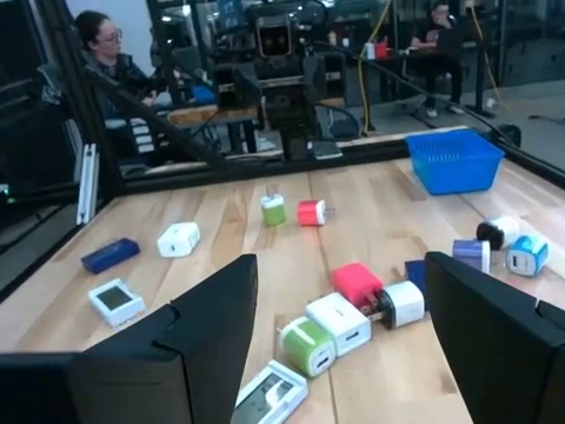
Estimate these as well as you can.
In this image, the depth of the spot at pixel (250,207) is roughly 0.62 m.
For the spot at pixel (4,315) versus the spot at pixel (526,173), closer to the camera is the spot at pixel (4,315).
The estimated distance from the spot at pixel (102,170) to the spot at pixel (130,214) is 0.13 m.
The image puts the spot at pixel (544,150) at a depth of 2.88 m.
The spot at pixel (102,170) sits 0.73 m from the camera.
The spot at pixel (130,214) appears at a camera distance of 0.67 m.
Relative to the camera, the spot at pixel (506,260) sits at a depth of 0.37 m.
